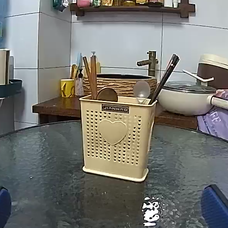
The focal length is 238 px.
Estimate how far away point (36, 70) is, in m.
1.20
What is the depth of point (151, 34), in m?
1.38
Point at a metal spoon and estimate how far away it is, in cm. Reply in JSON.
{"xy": [140, 91], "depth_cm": 48.0}
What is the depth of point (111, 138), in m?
0.46
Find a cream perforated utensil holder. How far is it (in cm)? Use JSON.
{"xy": [115, 139], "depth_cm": 45.6}
